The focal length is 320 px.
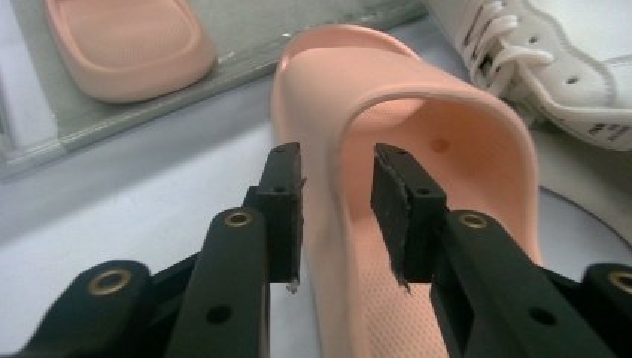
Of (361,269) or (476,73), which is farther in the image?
(476,73)

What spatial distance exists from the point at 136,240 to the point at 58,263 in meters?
0.03

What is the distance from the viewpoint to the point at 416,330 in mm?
128

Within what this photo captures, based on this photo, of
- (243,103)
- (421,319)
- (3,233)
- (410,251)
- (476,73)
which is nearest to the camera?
(410,251)

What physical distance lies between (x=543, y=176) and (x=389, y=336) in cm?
12.9

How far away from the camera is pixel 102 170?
181 millimetres

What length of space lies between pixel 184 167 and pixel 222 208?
3.7cm

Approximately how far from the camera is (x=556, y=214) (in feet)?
0.59

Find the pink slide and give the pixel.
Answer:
(418, 149)

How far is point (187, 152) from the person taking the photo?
7.54 inches

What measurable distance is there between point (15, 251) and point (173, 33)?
14.5cm

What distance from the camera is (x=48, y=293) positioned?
0.468ft

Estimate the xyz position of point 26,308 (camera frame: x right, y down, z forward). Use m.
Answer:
(-0.125, 0.056, 0.139)

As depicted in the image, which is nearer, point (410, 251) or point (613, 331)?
point (613, 331)

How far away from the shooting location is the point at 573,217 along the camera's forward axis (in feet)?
0.59

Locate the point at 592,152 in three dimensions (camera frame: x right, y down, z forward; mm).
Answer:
(166, -16, 192)

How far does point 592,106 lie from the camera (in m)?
0.13

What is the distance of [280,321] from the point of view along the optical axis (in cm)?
14.1
